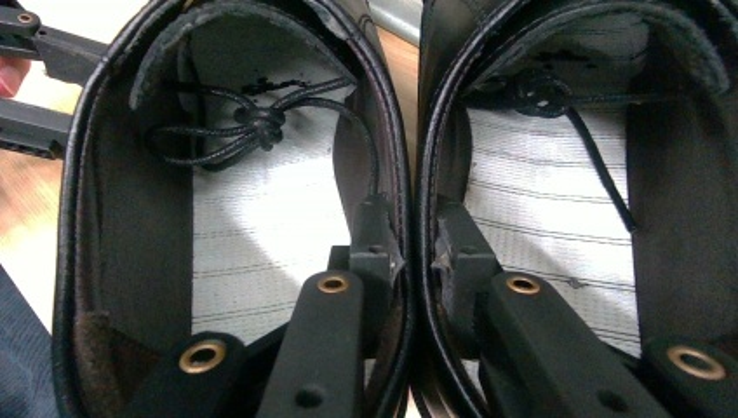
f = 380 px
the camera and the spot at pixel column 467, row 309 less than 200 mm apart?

Yep

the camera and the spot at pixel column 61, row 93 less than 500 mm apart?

Yep

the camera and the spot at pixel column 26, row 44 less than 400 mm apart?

Yep

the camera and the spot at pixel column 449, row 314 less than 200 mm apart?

Yep

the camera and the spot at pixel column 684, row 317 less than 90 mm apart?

Nope

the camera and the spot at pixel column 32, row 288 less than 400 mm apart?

Yep

